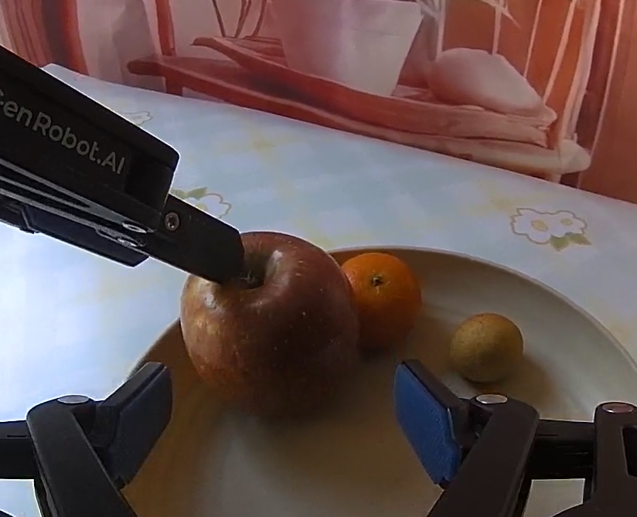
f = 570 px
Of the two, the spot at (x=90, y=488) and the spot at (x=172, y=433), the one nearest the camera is the spot at (x=90, y=488).
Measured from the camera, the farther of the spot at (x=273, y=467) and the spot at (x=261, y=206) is the spot at (x=261, y=206).
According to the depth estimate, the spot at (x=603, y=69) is 14.6 in from the camera.
